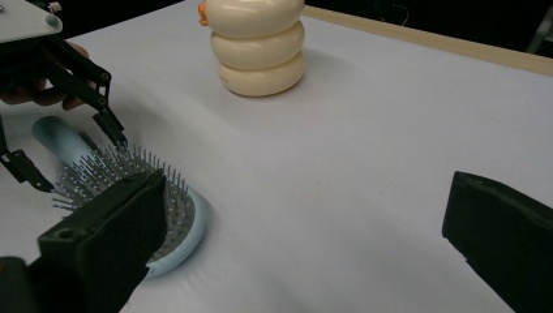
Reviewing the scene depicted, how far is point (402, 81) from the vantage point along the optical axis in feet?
1.033

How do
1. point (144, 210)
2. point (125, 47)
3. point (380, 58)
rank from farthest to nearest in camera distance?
point (125, 47)
point (380, 58)
point (144, 210)

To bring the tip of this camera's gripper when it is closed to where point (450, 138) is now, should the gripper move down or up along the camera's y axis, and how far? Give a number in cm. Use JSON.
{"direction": "up", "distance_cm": 2.2}

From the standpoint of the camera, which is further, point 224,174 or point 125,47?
point 125,47

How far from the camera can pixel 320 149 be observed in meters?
0.251

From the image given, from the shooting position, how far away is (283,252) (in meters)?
0.186

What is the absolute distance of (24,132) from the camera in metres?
0.314

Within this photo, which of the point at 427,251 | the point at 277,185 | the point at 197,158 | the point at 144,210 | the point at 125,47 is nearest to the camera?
the point at 144,210

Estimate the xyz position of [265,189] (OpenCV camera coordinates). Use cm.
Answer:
(-0.8, 2.6, 22.5)

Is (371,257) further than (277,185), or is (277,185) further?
(277,185)

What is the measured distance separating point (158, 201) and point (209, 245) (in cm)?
12.7

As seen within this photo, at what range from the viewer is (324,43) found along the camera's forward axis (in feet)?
1.315

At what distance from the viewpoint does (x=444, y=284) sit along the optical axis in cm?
16.2

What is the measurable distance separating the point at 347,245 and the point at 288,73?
0.626 feet

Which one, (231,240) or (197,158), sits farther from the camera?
(197,158)

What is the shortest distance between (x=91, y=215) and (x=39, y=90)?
0.263 meters

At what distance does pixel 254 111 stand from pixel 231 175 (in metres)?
0.090

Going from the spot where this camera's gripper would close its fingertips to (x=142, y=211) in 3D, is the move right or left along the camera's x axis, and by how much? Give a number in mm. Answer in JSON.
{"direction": "left", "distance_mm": 42}

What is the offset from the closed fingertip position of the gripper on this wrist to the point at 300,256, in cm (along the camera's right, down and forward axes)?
(0.7, 5.8, 7.1)

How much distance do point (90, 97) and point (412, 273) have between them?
0.274 meters

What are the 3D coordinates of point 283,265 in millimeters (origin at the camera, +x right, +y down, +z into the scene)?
(5, 69, 179)

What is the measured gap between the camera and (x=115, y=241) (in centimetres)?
6.2

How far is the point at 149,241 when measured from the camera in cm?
7.5

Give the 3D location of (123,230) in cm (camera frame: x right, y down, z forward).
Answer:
(-3.5, 1.7, 6.4)

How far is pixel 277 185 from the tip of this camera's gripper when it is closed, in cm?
11.5

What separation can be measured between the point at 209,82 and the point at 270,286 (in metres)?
0.262

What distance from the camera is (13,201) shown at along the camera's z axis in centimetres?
24.1
